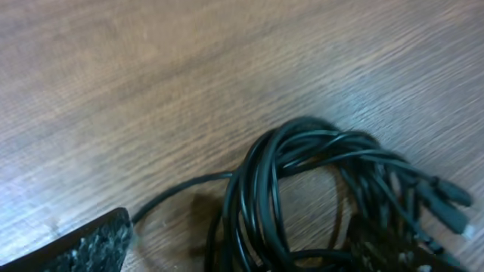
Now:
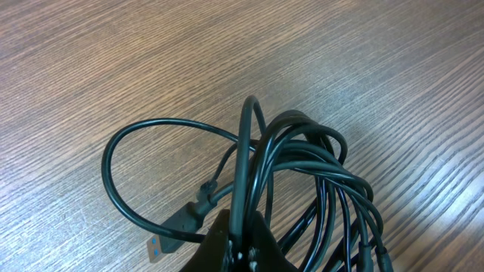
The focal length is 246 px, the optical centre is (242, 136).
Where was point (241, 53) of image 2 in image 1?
[309, 80]
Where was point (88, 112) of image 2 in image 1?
[58, 167]
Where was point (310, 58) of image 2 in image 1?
[408, 93]
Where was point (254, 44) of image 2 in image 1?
[328, 67]
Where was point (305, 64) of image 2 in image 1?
[402, 102]
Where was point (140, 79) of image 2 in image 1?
[151, 115]
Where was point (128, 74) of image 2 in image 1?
[133, 105]
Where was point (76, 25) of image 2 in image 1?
[53, 20]
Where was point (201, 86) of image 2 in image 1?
[248, 130]
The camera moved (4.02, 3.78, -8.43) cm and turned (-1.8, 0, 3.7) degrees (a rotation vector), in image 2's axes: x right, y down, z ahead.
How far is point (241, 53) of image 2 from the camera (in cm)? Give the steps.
Match in image 1: (309, 80)
Lens distortion: small
Without the rotation = (309, 80) rotated by (1.8, 0, -3.7) degrees = (306, 68)
Parallax in x = 306 − 241 = 65 px
Pixels from centre = 306 − 242 = 64 px
Depth = (focal length × move right − pixels from centre × move ahead) ÷ parallax = (246 × 4.02 − 64 × (-8.43)) ÷ 65 = (988.92 − (-539.52)) ÷ 65 = 1528.44 ÷ 65 = 23.5 cm
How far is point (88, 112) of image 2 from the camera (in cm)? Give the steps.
Match in image 1: (58, 167)
Lens distortion: small
Without the rotation = (58, 167) rotated by (1.8, 0, -3.7) degrees = (61, 171)
Parallax in y = 171 − 112 = 59 px
Pixels from centre = 171 − 136 = 35 px
Depth = (focal length × move down − pixels from centre × move ahead) ÷ parallax = (246 × 3.78 − 35 × (-8.43)) ÷ 59 = (929.88 − (-295.05)) ÷ 59 = 1224.93 ÷ 59 = 20.8 cm
